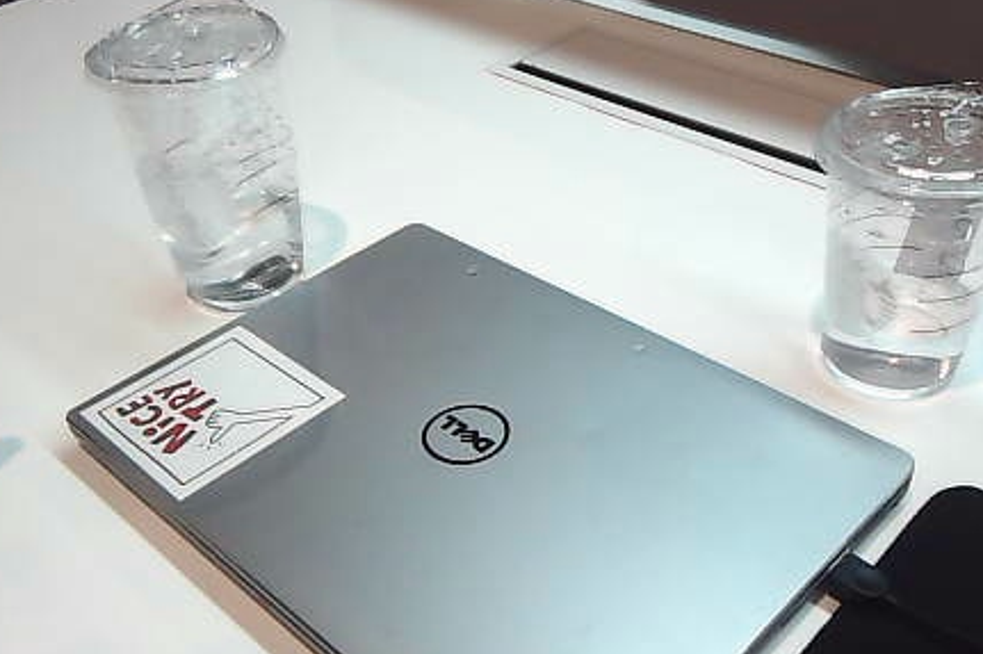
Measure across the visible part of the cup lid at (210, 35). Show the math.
Actual size ≈ 9.2 cm
Opposite edges: (88, 52), (278, 27)
Apparent size = √((278 − 88)² + (52 − 27)²) = 192 px
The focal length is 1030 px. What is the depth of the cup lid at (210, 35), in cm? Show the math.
Distance = focal length × actual size ÷ apparent size = 1030 × 9.2 ÷ 192 = 49.4 cm
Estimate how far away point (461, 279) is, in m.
0.568
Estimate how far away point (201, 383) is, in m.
0.511
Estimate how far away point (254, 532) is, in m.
0.434
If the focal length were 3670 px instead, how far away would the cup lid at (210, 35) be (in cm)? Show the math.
Distance = focal length × actual size ÷ apparent size = 3670 × 9.2 ÷ 192 = 175.9 cm
